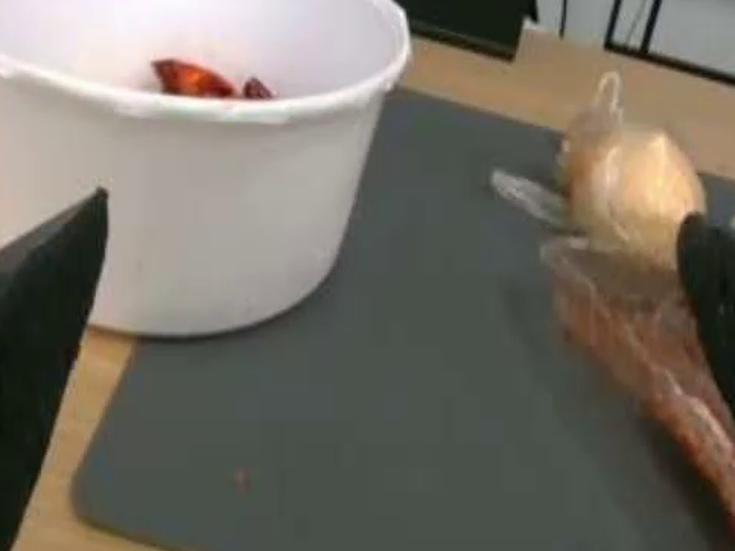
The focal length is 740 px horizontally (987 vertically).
distance camera the spot at [571, 166]
Use m. Answer: 0.465
Find the real distance, not the image one, between the spot at [662, 379] and the spot at [343, 472]. Use m. Answer: 0.149
How far away does the spot at [662, 379] sit from the point where this was shot? Use m. Answer: 0.333
the spot at [480, 192] vs the spot at [346, 206], which is further away Answer: spot at [480, 192]
How far is the spot at [343, 472] from where the picture was taken? Use m. Answer: 0.284
